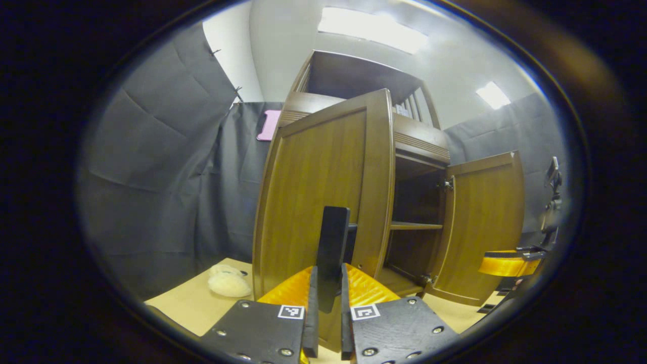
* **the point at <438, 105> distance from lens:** 24.7 in
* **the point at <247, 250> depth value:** 26.1 in
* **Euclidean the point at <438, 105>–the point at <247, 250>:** 52.3 in
